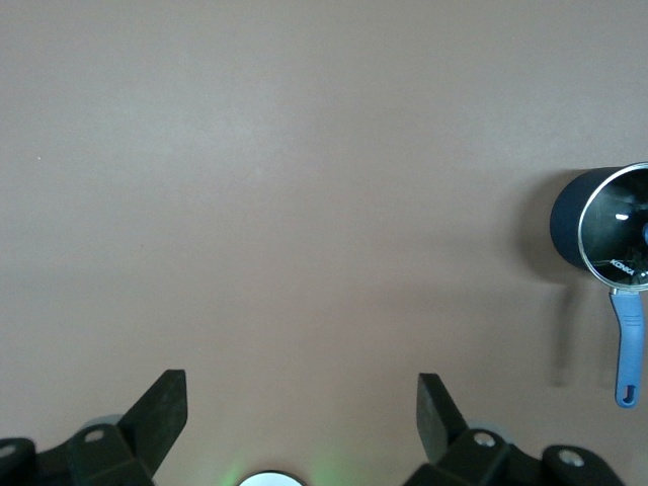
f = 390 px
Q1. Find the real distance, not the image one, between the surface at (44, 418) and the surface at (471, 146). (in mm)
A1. Approximately 853 millimetres.

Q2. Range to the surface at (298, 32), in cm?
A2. The surface at (298, 32) sits about 57.0 centimetres away.

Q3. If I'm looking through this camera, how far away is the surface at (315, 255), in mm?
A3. 623 millimetres or so.

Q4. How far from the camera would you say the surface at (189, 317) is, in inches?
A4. Looks like 25.4 inches.

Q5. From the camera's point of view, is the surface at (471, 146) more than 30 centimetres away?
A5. yes

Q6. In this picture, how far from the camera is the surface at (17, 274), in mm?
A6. The camera is 642 millimetres from the surface at (17, 274).

